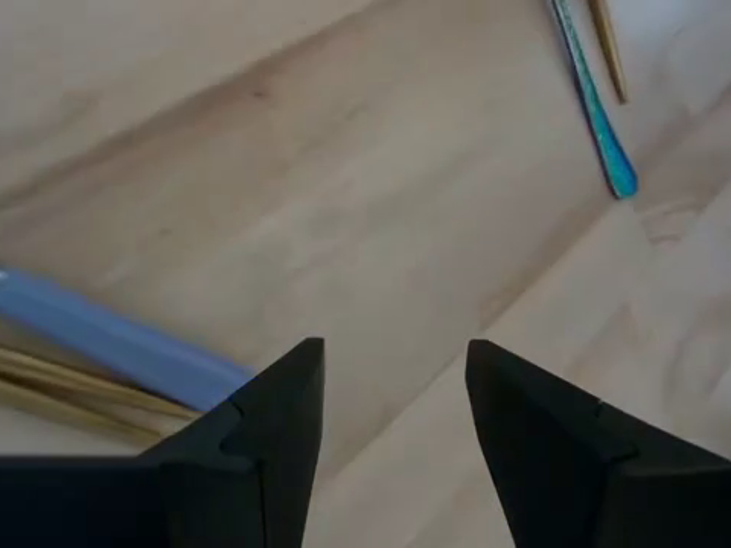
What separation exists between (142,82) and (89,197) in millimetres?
40

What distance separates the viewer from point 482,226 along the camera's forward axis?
8.71 inches

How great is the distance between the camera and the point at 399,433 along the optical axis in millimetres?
200

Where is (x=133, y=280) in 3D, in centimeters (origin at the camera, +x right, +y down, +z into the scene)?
(-7.3, 0.2, 15.3)

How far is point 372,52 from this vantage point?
0.641 ft

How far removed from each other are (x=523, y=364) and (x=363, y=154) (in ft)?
0.408

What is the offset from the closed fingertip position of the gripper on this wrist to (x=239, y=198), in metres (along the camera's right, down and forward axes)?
(-0.052, -0.046, 0.060)

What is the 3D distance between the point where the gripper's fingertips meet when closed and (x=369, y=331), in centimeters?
8.5

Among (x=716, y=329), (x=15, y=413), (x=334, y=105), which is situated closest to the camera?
(x=15, y=413)

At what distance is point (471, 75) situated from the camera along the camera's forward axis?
0.720 ft

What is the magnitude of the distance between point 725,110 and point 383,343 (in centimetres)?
28.6

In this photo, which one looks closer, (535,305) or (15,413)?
(15,413)

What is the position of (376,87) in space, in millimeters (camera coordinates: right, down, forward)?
(4, -74, 196)

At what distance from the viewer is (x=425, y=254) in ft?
0.679

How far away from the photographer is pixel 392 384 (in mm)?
199

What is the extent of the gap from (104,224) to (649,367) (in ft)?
0.922

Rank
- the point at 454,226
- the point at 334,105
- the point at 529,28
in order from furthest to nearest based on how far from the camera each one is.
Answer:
the point at 529,28 > the point at 454,226 > the point at 334,105

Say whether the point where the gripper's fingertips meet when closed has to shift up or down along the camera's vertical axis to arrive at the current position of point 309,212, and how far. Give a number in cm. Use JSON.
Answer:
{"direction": "up", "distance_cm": 4.3}

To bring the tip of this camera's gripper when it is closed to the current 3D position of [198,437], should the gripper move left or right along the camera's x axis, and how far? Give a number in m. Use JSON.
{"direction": "left", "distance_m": 0.030}

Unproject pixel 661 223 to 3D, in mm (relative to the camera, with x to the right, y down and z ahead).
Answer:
(170, -29, 284)

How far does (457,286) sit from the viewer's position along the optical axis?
21.5 centimetres

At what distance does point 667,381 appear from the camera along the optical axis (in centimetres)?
28.7

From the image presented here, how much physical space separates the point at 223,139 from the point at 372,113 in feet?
0.200

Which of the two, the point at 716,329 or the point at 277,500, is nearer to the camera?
the point at 277,500

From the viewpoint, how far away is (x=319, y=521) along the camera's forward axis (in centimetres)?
18.3

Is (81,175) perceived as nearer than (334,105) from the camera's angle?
Yes

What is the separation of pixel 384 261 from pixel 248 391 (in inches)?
4.96
